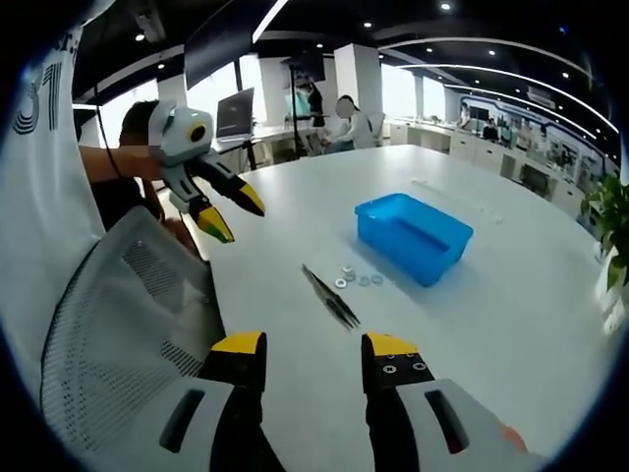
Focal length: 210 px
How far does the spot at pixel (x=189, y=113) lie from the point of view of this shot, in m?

0.181 meters from the camera.

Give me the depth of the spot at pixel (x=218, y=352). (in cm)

The camera is 8.1 centimeters from the spot at pixel (x=218, y=352).

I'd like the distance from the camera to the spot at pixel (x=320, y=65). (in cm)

The depth is 137.8 centimeters.

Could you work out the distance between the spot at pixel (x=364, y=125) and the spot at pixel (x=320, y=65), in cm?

It's about 89.7 centimeters.

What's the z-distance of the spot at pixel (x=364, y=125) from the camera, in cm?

About 207.4 centimeters from the camera.

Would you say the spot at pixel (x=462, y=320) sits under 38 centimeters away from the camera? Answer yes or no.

Yes.

